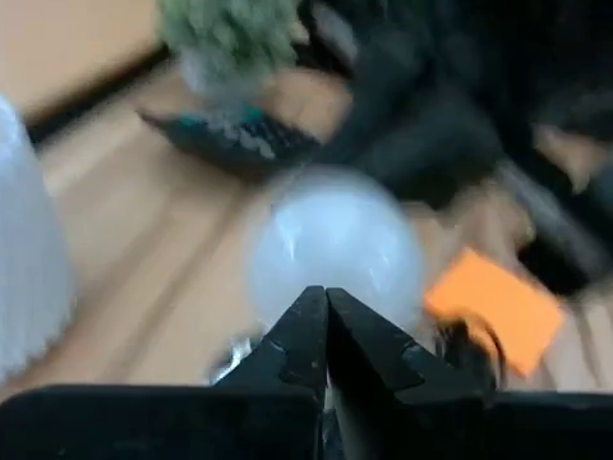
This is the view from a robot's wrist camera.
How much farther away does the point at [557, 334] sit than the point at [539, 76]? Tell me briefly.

Estimated 13.8 cm.

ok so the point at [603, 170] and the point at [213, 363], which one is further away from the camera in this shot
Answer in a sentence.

That would be the point at [213, 363].

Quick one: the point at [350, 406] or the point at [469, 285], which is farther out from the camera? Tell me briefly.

Farther: the point at [469, 285]

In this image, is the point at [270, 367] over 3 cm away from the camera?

Yes

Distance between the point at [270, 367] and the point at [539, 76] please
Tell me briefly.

Estimated: 16.0 cm.

